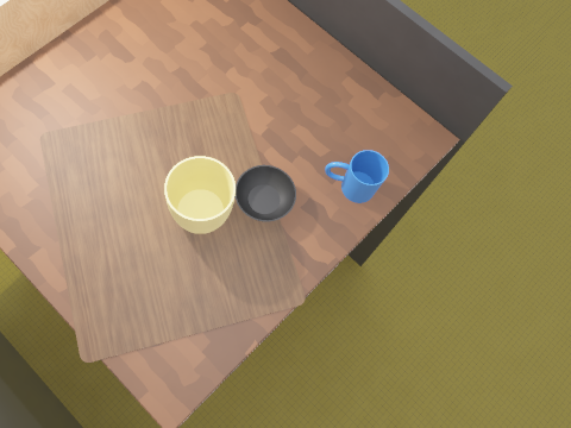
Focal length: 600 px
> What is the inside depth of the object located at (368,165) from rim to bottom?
8 centimeters
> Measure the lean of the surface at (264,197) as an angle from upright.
90°
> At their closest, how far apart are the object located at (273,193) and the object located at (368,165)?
7 centimeters
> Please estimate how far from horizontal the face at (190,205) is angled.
0°
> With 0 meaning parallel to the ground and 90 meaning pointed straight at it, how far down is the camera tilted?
67°
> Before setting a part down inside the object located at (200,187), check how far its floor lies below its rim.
10 centimeters
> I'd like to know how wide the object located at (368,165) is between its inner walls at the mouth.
7 centimeters
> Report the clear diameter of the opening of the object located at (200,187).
12 centimeters
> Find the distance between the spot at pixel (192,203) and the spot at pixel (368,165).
35 centimeters
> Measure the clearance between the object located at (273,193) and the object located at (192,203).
1 centimeter
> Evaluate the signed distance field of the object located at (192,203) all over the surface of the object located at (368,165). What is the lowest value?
19 centimeters
